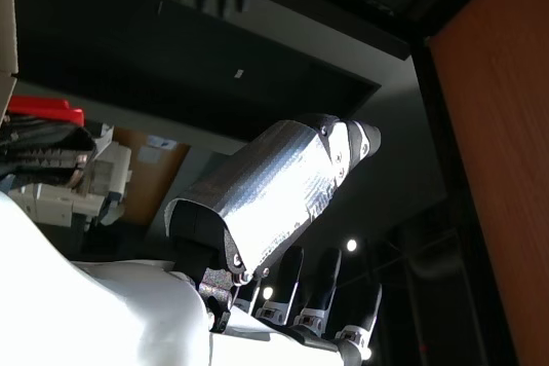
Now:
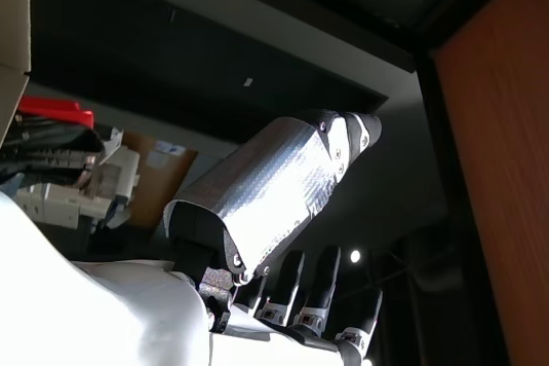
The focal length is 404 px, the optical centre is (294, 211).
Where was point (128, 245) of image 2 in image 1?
[123, 241]
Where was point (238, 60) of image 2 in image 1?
[228, 51]
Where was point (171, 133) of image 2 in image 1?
[163, 127]
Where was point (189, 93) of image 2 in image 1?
[179, 86]
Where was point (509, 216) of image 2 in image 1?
[511, 206]
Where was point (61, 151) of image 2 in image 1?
[51, 151]
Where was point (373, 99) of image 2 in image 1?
[365, 87]
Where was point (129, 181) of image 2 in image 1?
[122, 177]
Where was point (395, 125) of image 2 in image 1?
[391, 114]
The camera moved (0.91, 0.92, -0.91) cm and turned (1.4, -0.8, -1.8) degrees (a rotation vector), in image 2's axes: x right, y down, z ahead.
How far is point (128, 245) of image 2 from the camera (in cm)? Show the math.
In image 1: (123, 241)
Lens distortion: small
Corrected for the turn = (123, 241) rotated by (-1.4, 0.8, 1.8) degrees = (128, 245)
Parallax in x = 128 - 128 = 0 px, too small to triangulate
Estimated depth ≈ 527.8 cm
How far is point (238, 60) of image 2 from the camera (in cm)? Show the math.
In image 1: (228, 51)
Lens distortion: small
Corrected for the turn = (228, 51) rotated by (-1.4, 0.8, 1.8) degrees = (239, 61)
Parallax in x = 239 - 238 = 1 px, too small to triangulate
Estimated depth ≈ 244.0 cm
